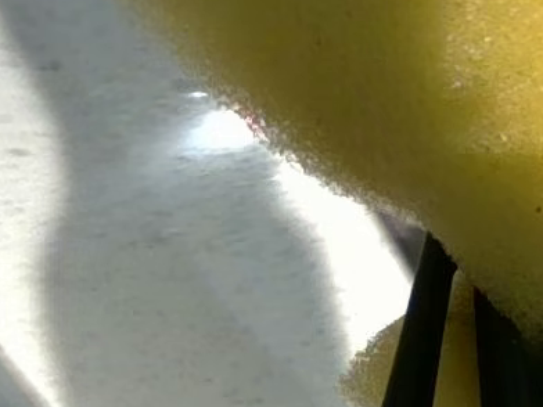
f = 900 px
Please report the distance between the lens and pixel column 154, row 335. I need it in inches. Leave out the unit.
16
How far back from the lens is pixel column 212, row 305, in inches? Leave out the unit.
16
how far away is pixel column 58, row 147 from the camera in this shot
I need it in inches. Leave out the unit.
15
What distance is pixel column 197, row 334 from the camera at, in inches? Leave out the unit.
16
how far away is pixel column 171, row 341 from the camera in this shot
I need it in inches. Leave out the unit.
16
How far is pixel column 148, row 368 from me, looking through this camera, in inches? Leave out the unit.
16
